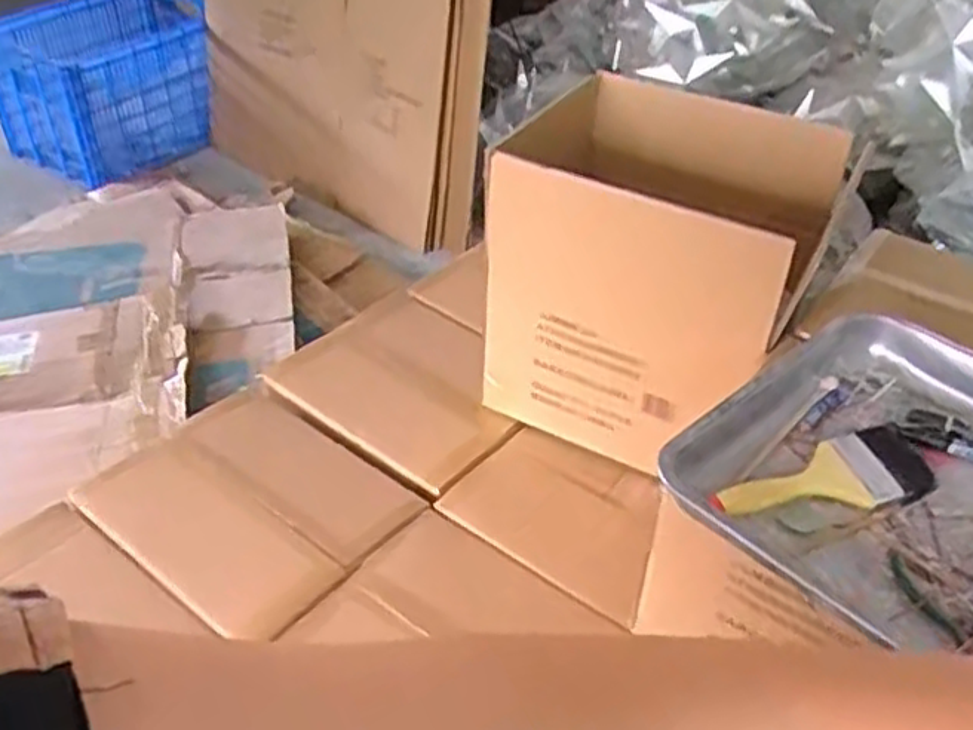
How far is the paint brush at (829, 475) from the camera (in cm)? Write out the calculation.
Edge pixels: (712, 503), (924, 459)
True size across the view ~ 17.4 cm
Apparent size = sqrt((924 - 712)**2 + (503 - 459)**2) = 217 px
Focal length ~ 900 px
Depth = focal length * true size / apparent size = 900 * 17.4 / 217 = 72.2 cm
